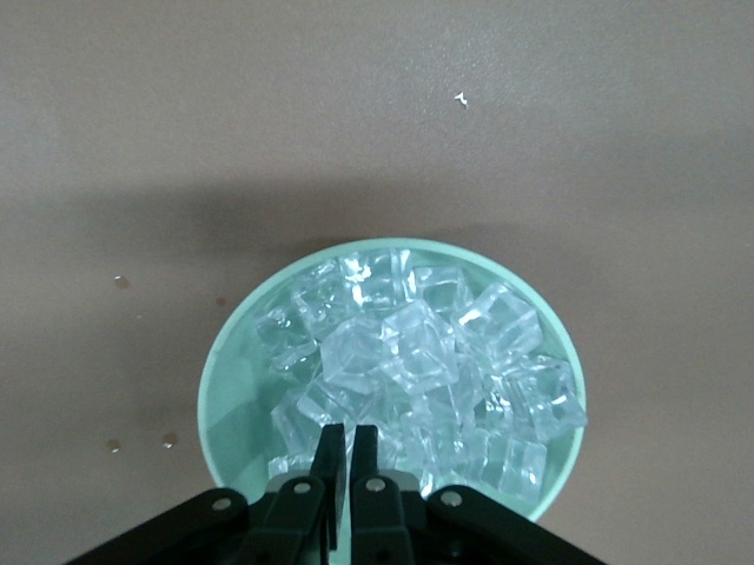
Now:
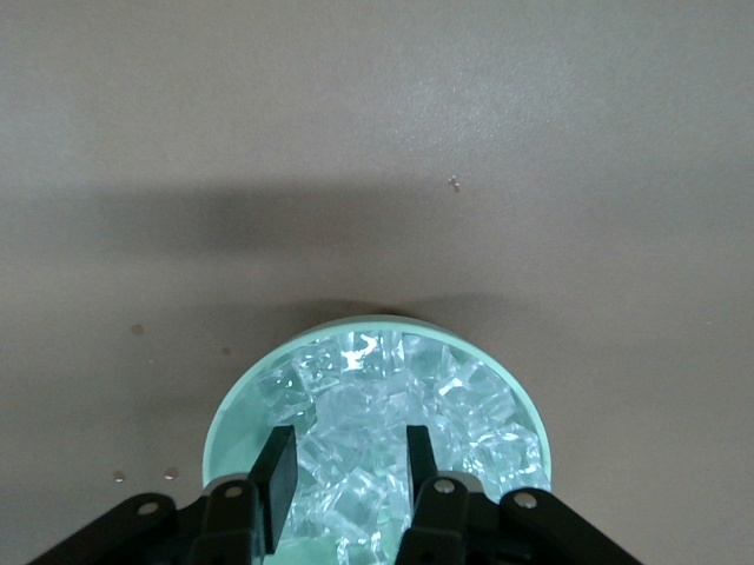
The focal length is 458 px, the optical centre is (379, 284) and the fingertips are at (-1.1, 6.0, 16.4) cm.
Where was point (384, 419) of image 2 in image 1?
[397, 357]
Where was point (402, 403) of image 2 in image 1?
[416, 338]
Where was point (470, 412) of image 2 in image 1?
[494, 342]
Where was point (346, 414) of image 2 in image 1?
[357, 354]
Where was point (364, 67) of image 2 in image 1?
out of view
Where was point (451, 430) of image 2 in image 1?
[471, 367]
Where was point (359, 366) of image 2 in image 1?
[367, 298]
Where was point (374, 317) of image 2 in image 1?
[381, 238]
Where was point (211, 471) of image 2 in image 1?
[208, 425]
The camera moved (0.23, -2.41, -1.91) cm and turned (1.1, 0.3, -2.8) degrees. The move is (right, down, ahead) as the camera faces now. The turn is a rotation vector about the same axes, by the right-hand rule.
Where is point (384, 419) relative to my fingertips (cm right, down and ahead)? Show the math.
Same point in image 1: (397, 357)
Lens distortion: small
Without the rotation = (397, 357) rotated by (-1.1, -0.3, 2.8) degrees = (391, 367)
Shift in y = 367 - 419 = -52 px
Pixels from centre = 367 - 284 = 83 px
Depth = (focal length · move down - pixels from centre · move ahead) / shift = (458 · (-2.41) - 83 · (-1.91)) / (-52) = (-1103.78 - (-158.53)) / (-52) = -945.25 / (-52) = 18.2 cm
Right of the camera = (x - centre x) · depth / focal length = (384 - 379) · 18.2 / 458 = 0.2 cm
Down from the camera = (y - centre y) · depth / focal length = (419 - 284) · 18.2 / 458 = 5.4 cm
From the fingertips = (right, down, depth) - fingertips = (0.2, 5.4, 18.2) - (-1.1, 6.0, 16.4) = (1.3, -0.6, 1.8) cm
Between the fingers? no
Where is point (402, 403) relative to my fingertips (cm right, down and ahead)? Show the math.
Same point in image 1: (416, 338)
Lens distortion: small
Without the rotation = (416, 338) rotated by (-1.1, -0.3, 2.8) degrees = (411, 349)
Shift in y = 349 - 403 = -54 px
Pixels from centre = 349 - 284 = 65 px
Depth = (focal length · move down - pixels from centre · move ahead) / shift = (458 · (-2.41) - 65 · (-1.91)) / (-54) = (-1103.78 - (-124.15)) / (-54) = -979.63 / (-54) = 18.1 cm
Right of the camera = (x - centre x) · depth / focal length = (402 - 379) · 18.1 / 458 = 0.9 cm
Down from the camera = (y - centre y) · depth / focal length = (403 - 284) · 18.1 / 458 = 4.7 cm
From the fingertips = (right, down, depth) - fingertips = (0.9, 4.7, 18.1) - (-1.1, 6.0, 16.4) = (2.0, -1.3, 1.7) cm
Between the fingers? no
